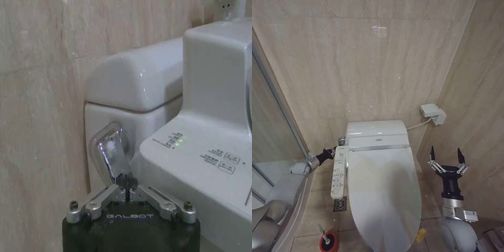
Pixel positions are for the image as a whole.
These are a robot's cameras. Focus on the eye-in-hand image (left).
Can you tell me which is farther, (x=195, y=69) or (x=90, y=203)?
(x=195, y=69)

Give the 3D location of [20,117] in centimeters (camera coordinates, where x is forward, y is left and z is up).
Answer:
(24.6, 15.9, 1.0)

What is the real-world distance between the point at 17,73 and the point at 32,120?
0.055m

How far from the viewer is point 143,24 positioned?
1.417 ft

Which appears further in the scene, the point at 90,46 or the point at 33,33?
the point at 90,46

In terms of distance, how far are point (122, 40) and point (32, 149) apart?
0.251 metres

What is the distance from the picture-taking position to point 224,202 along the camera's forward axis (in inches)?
5.83

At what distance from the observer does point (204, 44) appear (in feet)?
0.700

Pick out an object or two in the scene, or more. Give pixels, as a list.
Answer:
- chrome flush lever (111,153)

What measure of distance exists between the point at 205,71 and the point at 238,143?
0.076 metres

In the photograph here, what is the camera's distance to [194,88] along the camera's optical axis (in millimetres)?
233

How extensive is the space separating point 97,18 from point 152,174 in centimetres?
25.6

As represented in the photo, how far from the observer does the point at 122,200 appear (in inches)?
6.26

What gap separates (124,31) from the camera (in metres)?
0.384

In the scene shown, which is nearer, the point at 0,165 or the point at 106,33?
the point at 0,165

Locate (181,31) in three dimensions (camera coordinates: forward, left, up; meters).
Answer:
(0.574, -0.181, 0.235)

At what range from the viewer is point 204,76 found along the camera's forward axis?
8.74 inches

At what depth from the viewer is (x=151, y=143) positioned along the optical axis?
0.678ft
